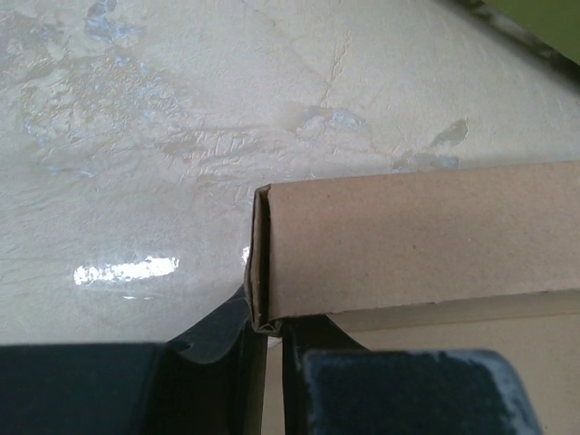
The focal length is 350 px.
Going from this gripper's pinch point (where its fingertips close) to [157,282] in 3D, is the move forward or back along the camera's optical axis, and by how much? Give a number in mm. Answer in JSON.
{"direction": "forward", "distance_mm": 43}

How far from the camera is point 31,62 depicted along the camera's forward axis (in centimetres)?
20.5

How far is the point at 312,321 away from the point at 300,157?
14.3cm

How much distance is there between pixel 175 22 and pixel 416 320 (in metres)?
0.24

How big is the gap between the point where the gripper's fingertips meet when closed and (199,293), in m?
0.07

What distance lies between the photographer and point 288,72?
23.0 centimetres

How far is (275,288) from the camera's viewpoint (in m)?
0.09

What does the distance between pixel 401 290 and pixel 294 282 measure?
1.02 inches

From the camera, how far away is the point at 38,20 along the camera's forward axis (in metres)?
0.21

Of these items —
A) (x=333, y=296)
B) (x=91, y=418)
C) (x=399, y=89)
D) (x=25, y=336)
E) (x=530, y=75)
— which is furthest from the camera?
(x=530, y=75)

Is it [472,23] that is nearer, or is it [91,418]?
[91,418]

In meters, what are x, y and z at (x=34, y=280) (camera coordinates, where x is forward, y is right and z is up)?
(0.182, -0.136, -0.031)

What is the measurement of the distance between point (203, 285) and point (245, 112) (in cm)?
10.7

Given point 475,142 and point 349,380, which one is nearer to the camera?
point 349,380

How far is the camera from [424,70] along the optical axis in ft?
0.81

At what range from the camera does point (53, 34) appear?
211 millimetres

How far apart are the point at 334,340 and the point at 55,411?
58mm

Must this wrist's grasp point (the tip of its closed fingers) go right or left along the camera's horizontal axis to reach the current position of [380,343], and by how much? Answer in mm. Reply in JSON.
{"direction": "right", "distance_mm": 55}

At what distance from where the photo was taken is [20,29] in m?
0.21

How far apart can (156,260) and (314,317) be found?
129 millimetres

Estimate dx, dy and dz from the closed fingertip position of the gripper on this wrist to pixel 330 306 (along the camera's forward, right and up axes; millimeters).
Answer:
(-63, 16, 4)

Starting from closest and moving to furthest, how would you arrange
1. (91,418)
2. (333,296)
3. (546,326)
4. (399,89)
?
1. (91,418)
2. (333,296)
3. (546,326)
4. (399,89)

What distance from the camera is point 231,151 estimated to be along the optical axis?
212mm

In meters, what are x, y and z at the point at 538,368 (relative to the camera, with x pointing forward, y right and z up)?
(0.199, 0.139, -0.084)

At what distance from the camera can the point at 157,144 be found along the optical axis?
0.677 feet

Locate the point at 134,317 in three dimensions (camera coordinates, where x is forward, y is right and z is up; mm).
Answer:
(185, -85, -51)
